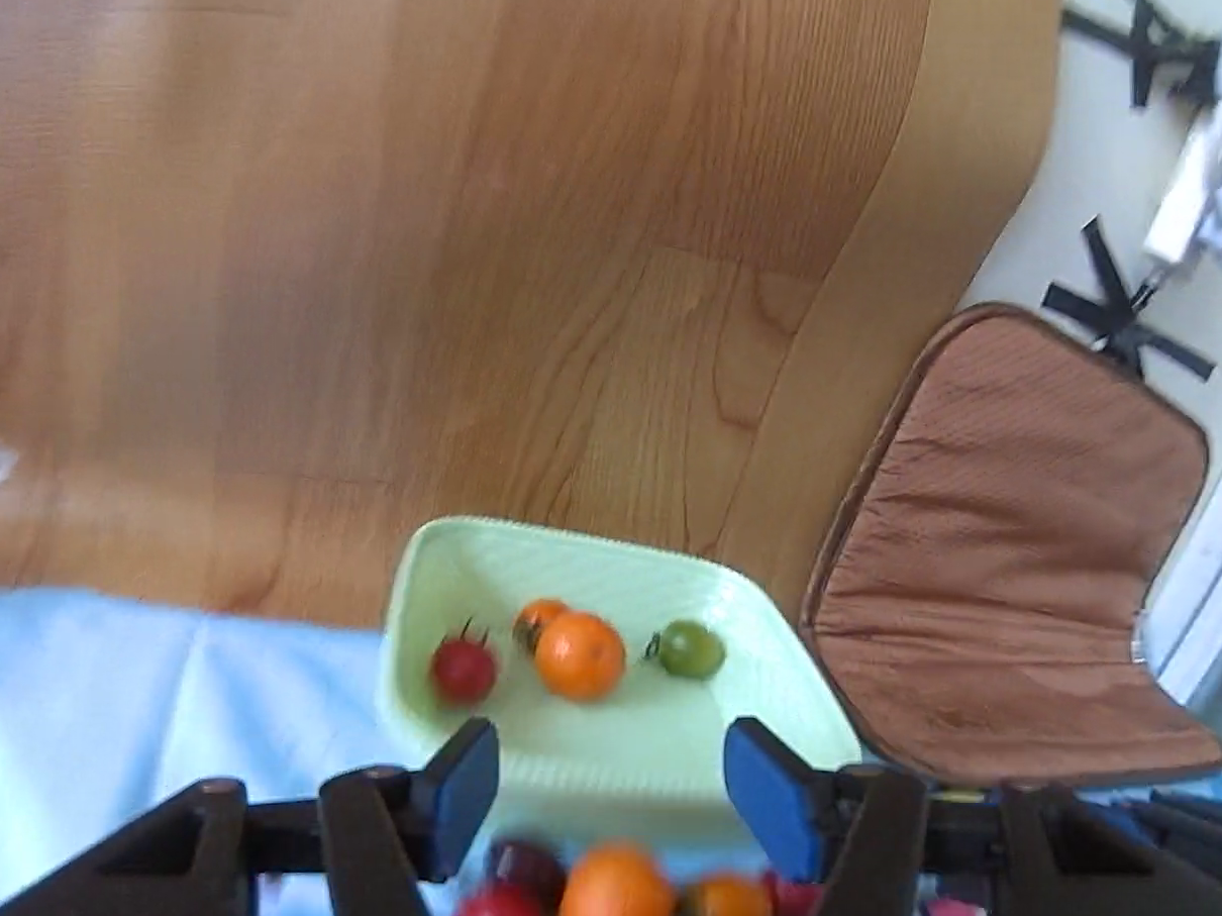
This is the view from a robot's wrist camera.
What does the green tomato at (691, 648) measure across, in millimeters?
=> 36 millimeters.
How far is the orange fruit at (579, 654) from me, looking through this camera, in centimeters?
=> 31.3 centimeters.
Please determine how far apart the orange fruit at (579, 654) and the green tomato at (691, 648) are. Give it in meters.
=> 0.072 meters.
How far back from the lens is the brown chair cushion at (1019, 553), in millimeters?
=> 465 millimeters.
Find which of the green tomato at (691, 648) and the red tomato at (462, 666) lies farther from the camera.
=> The green tomato.
